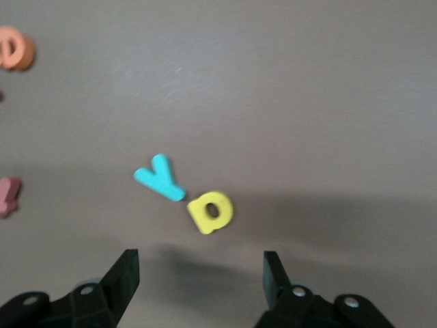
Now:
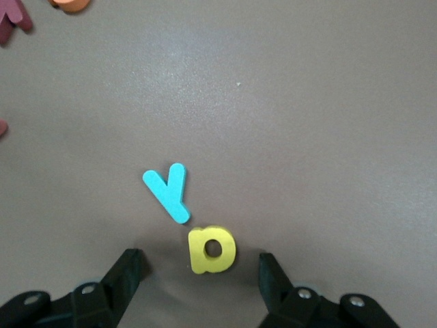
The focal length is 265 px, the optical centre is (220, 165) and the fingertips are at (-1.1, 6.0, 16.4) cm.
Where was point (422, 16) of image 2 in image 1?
out of view
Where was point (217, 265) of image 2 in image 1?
[220, 221]
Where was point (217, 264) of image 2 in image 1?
[220, 220]
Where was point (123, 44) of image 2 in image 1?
[76, 76]
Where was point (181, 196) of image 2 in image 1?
[171, 179]
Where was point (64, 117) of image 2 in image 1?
[57, 155]
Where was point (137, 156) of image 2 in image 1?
[123, 162]
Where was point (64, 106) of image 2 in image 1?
[53, 147]
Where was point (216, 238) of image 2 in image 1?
[212, 201]
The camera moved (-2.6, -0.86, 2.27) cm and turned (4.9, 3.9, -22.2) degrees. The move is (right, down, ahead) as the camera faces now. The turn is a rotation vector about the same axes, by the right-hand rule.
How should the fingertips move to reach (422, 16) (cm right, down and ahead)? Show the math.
Same point in image 1: out of view, so can't triangulate
Depth by eye ≈ 15.2 cm
Right of the camera = (x - centre x) * depth / focal length = (422 - 220) * 15.2 / 265 = 11.6 cm
Down from the camera = (y - centre y) * depth / focal length = (16 - 165) * 15.2 / 265 = -8.5 cm
Offset = (right, down, depth) - fingertips = (11.6, -8.5, 15.2) - (-1.1, 6.0, 16.4) = (12.7, -14.5, -1.2) cm
Between the fingers? no
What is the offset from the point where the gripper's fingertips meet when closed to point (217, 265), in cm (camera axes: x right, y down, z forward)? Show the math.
Same point in image 1: (220, 221)
Lens distortion: small
With the camera's turn undone = (220, 221) rotated by (-4.9, -3.9, 22.2) degrees = (176, 237)
Shift in x = 176 - 217 = -41 px
Pixels from centre = 176 - 220 = -44 px
Depth = (focal length * move right - pixels from centre * move ahead) / shift = (265 * (-2.6) - (-44) * 2.27) / (-41) = (-689 - (-99.88)) / (-41) = -589.12 / (-41) = 14.4 cm
Right of the camera = (x - centre x) * depth / focal length = (217 - 220) * 14.4 / 265 = -0.2 cm
Down from the camera = (y - centre y) * depth / focal length = (265 - 165) * 14.4 / 265 = 5.4 cm
Offset = (right, down, depth) - fingertips = (-0.2, 5.4, 14.4) - (-1.1, 6.0, 16.4) = (0.9, -0.6, -2.0) cm
Between the fingers? yes
